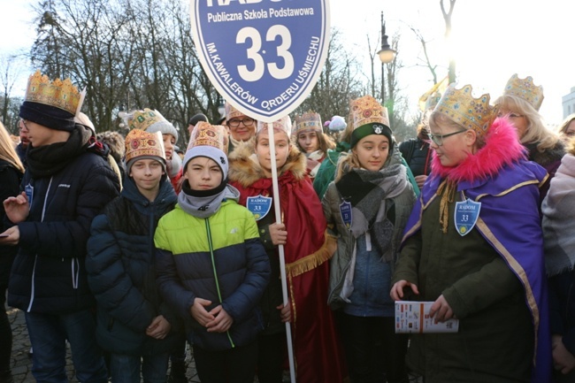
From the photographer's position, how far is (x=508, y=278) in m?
2.14

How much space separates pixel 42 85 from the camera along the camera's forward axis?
2.88 metres

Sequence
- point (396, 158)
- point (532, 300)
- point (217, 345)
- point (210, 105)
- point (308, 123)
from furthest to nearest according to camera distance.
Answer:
point (210, 105) → point (308, 123) → point (396, 158) → point (217, 345) → point (532, 300)

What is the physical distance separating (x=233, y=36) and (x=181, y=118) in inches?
1090

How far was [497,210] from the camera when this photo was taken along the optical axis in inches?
86.2

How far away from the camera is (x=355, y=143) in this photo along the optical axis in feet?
10.3

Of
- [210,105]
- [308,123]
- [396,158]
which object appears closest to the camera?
[396,158]

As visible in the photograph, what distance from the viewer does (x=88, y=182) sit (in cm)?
288

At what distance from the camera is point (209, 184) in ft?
8.89

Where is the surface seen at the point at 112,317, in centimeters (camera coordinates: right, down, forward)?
(-111, 80, 272)

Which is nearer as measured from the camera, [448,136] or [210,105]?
[448,136]

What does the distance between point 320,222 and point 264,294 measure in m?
0.64

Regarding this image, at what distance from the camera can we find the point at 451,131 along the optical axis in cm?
241

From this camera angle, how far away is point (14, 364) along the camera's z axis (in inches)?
169

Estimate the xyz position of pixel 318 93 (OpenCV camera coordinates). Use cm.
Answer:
(175, -564, 2453)

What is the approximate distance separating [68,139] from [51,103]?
0.26 metres

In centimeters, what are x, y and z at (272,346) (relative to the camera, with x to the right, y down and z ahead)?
(-11, 112, 310)

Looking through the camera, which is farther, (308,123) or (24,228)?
(308,123)

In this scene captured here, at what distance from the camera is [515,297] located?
88.4 inches

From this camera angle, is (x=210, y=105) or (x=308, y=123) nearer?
(x=308, y=123)

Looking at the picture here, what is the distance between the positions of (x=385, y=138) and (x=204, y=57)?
1.36 metres

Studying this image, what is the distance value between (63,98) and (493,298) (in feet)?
9.63

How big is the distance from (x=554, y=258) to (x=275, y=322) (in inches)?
69.2
